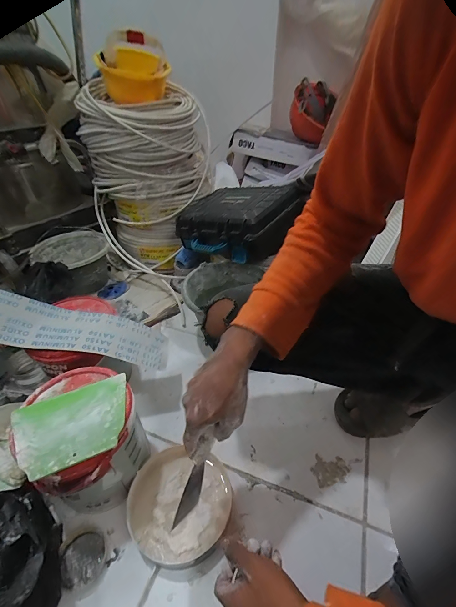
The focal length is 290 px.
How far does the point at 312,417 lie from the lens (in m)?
0.659

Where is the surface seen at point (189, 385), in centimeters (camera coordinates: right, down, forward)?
(-5.2, 11.0, 38.9)

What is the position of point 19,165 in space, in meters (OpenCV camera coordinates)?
(-0.680, -0.451, 0.952)

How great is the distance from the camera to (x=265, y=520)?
0.510 meters

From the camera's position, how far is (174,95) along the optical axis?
0.957 meters

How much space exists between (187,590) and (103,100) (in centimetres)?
120.6

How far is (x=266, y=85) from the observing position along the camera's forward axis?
4.608 feet

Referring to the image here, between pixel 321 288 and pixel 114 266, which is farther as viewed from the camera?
pixel 114 266

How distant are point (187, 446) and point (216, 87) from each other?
1225mm

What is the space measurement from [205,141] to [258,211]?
43.7cm

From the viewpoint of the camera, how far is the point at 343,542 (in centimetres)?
50.1

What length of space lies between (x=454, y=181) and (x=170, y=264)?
928mm

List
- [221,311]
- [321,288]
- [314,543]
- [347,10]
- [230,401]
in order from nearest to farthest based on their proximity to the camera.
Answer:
[230,401], [321,288], [221,311], [314,543], [347,10]

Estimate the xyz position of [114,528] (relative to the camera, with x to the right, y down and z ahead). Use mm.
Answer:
(-194, 385, 499)

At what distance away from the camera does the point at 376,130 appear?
24.8 centimetres

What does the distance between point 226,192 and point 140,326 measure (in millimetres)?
553

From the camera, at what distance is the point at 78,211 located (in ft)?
3.659

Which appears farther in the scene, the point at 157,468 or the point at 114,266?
the point at 114,266

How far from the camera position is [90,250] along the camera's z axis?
3.489 feet

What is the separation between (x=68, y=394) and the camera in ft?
1.578

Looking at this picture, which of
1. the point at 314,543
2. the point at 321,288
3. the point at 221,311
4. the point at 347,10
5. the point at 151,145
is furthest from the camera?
the point at 347,10

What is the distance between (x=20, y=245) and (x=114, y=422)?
0.818 metres

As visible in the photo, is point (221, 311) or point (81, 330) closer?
point (221, 311)
